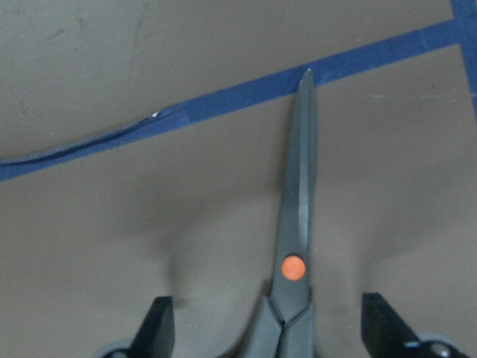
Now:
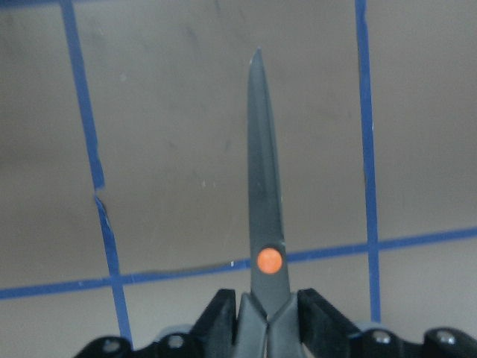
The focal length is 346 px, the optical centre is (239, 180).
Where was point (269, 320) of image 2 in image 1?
moved
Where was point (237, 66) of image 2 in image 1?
out of view
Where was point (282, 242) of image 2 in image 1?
moved
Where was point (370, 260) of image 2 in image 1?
[466, 67]
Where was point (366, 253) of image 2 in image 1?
[455, 52]
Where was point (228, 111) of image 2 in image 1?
out of view
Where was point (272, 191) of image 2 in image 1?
moved
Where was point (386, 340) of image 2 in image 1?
on the gripper
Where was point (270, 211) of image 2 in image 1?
moved
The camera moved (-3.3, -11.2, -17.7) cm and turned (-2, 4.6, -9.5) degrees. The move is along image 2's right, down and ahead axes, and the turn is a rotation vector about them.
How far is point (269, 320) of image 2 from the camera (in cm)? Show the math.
Same point in image 1: it moved, so can't triangulate
Depth ≈ 14.0 cm
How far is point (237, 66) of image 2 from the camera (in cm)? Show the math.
Same point in image 1: out of view, so can't triangulate
Depth ≈ 29.3 cm
